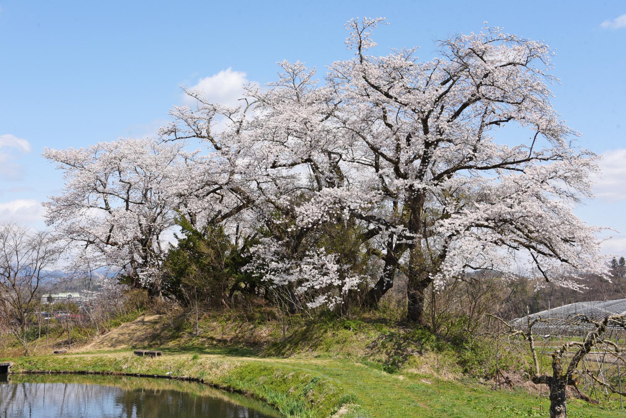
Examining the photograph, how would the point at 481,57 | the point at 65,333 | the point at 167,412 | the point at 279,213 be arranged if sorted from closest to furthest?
the point at 167,412 < the point at 481,57 < the point at 279,213 < the point at 65,333

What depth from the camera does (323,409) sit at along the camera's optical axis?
36.3ft

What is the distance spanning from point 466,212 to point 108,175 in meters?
18.8

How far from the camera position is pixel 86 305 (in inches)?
1045

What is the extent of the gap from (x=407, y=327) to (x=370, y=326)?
128 centimetres

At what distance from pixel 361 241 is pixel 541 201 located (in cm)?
614

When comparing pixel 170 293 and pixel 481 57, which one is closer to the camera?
pixel 481 57

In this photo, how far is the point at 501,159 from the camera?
16562 mm

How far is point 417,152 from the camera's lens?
16.8 meters

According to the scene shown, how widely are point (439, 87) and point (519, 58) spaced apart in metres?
2.58

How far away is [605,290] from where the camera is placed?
127 ft

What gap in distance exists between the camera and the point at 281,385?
1336 cm

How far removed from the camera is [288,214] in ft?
66.2

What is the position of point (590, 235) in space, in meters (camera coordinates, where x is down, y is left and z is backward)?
(0.84, -8.89, -15.42)

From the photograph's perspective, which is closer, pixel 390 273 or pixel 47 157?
pixel 390 273

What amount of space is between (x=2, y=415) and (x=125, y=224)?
44.9ft

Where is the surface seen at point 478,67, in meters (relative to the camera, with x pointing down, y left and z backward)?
(-4.55, -5.31, -15.51)

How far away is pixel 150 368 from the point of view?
17.7 m

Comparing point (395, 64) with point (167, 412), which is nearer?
point (167, 412)

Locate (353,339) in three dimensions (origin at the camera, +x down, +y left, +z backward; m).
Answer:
(4.49, -1.40, -16.59)

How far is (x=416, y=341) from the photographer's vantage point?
1574cm

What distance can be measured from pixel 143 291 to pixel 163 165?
6.99 m

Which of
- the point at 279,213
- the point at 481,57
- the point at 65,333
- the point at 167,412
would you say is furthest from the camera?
the point at 65,333
